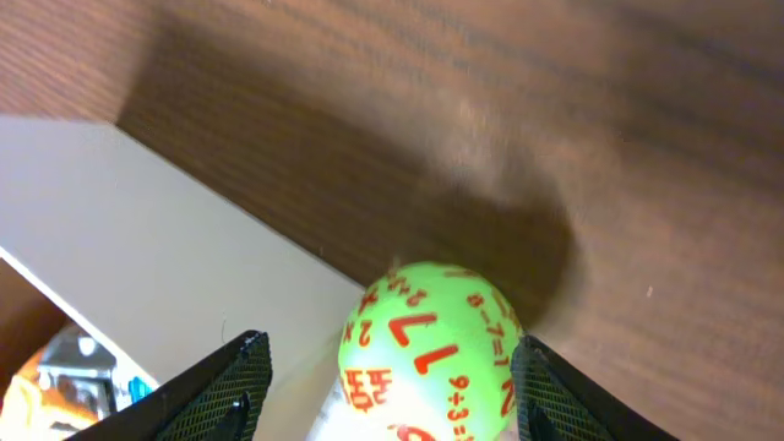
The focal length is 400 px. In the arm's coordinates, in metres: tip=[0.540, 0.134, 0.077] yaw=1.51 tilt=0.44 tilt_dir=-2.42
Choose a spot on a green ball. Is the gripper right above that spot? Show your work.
Green ball: at (431, 330)
Spot straight below the gripper: (414, 326)
Error right in the image ≈ 0.005 m
Error up in the image ≈ -0.001 m
Image right, in the arm's axes = (cos(yaw), sin(yaw)) = (cos(1.51), sin(1.51)) = (0.061, 0.998)
Image up, in the arm's axes = (-sin(yaw), cos(yaw)) = (-0.998, 0.061)
Move = error right * image right + error up * image up = 0.005 * (0.061, 0.998) + (-0.001) * (-0.998, 0.061) = (0.001, 0.005) m
Target = tip + move = (0.540, 0.134) + (0.001, 0.005) = (0.541, 0.139) m
Distance to move = sqrt(0.001^2 + 0.005^2) = 0.005 m
Lined up (within 0.02 m)? 0.005 < 0.02, so yes
